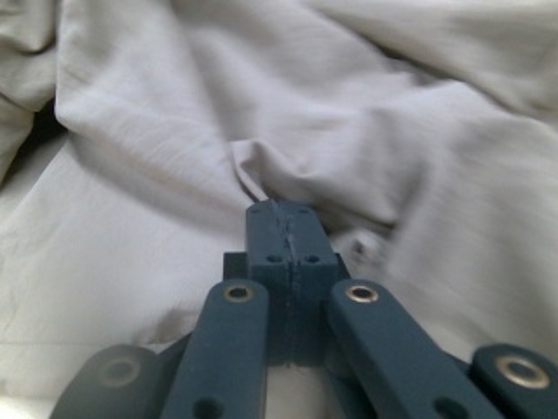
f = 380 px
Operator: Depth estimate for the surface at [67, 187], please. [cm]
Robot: 17.0 centimetres
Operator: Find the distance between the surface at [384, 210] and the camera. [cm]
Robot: 13.0 centimetres
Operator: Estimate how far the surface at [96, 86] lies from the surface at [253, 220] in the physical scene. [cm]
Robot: 11.0 centimetres
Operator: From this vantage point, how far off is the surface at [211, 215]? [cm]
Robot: 14.3 centimetres
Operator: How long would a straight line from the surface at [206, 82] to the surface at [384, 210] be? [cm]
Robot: 9.8 centimetres
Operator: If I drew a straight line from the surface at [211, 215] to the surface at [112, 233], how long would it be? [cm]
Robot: 4.6 centimetres
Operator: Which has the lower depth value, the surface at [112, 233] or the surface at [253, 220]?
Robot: The surface at [253, 220]
